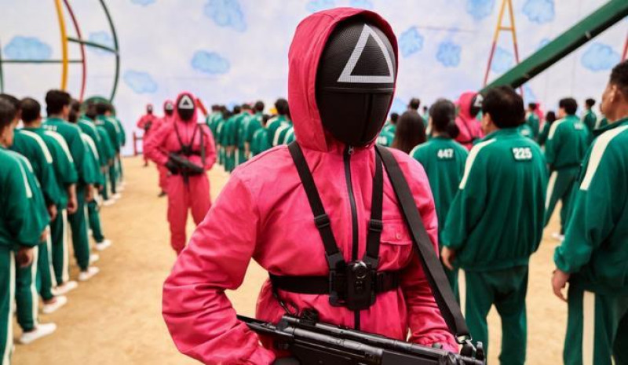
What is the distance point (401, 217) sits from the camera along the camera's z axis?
1183 mm

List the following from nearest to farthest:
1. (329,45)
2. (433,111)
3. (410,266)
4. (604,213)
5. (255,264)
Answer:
(329,45)
(410,266)
(604,213)
(433,111)
(255,264)

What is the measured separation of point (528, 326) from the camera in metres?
3.56

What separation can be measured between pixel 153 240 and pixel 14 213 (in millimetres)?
3335

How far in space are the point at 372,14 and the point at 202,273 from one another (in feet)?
2.47

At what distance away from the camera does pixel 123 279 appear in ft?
15.0

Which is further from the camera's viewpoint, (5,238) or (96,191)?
(96,191)

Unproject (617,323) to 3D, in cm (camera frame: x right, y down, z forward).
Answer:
(137, 64, 196)

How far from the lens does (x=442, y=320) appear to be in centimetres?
124

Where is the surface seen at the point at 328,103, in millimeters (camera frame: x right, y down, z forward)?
(35, -192, 1055)

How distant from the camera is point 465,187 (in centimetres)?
240

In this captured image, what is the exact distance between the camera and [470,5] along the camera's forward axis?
15.5 metres

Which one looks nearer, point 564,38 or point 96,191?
point 564,38

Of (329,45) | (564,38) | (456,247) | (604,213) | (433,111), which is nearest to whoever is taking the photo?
(329,45)

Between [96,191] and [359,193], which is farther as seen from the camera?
[96,191]

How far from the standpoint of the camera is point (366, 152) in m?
1.21

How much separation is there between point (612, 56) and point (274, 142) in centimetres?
1050

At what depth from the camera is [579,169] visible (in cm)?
207

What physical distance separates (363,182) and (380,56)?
1.09 feet

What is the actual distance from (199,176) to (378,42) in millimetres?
3637

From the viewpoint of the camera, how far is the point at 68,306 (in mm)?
3928

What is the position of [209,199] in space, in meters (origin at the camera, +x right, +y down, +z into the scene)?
(-1.06, 0.18, 4.42)

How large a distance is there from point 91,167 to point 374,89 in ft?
13.4
